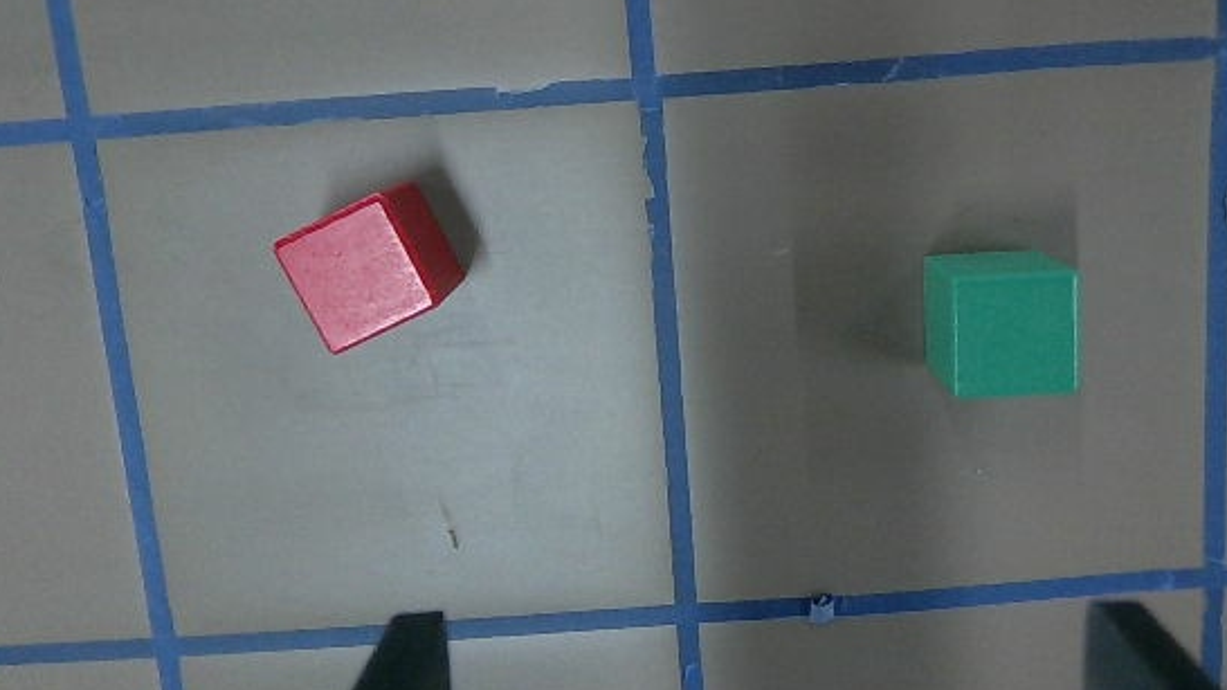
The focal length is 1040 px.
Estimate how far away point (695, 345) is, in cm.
45.6
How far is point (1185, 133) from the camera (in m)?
0.44
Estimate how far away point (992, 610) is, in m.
0.48
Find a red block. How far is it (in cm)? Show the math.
Position in the image: (374, 264)
Endpoints: (301, 300), (442, 232)
Size in the image = √((442 − 301)² + (300 − 232)²) = 157 px
True size ≈ 6.3 cm
Depth = focal length × true size / size in the image = 1040 × 6.3 / 157 = 41.7 cm
